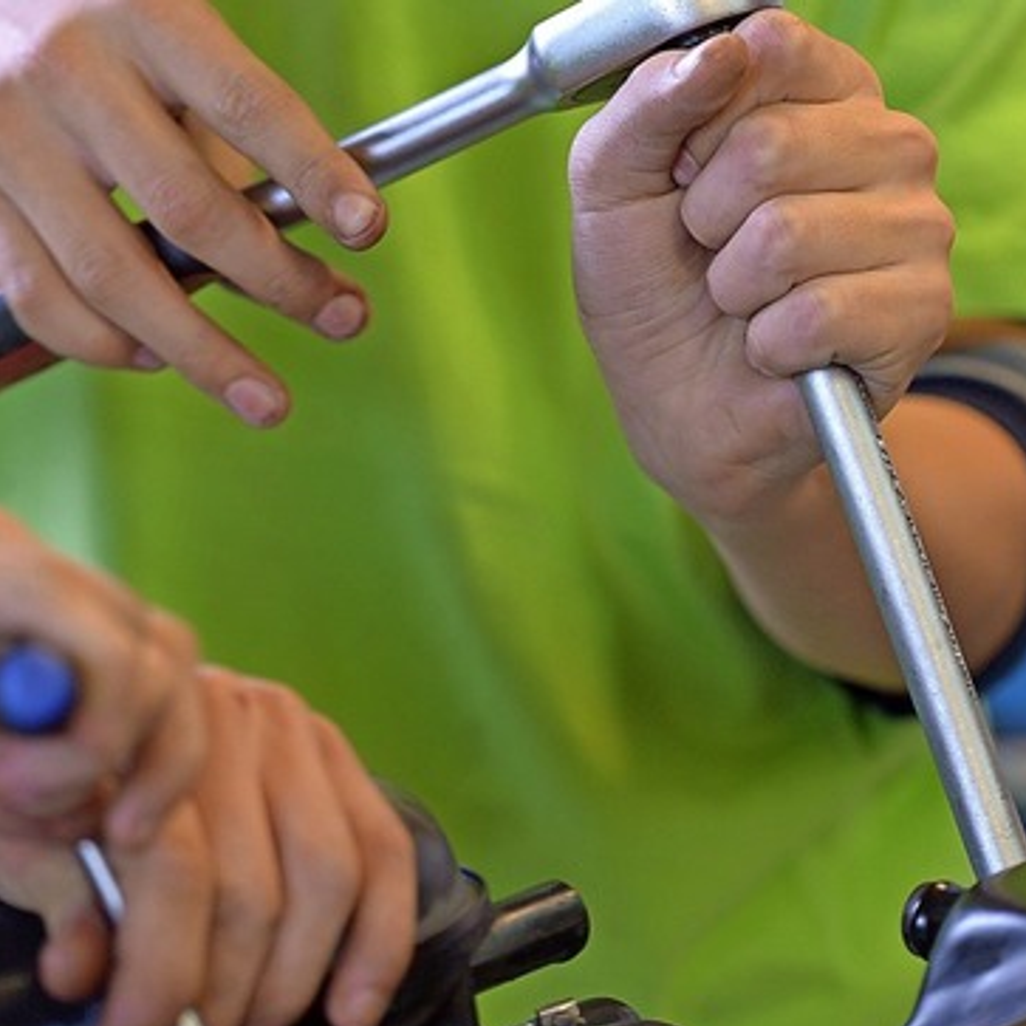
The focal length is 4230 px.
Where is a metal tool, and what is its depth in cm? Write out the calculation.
Position in the image: (917, 620)
Endpoints: (826, 371), (1001, 869)
Span in the image = sqrt((1001 - 826)^2 + (869 - 371)^2) = 528 px
Actual span: about 14.0 cm
Distance = focal length * actual span / span in the image = 4230 * 14.0 / 528 = 112.2 cm
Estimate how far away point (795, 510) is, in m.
1.34
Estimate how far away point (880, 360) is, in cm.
121.4
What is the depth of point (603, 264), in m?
1.28
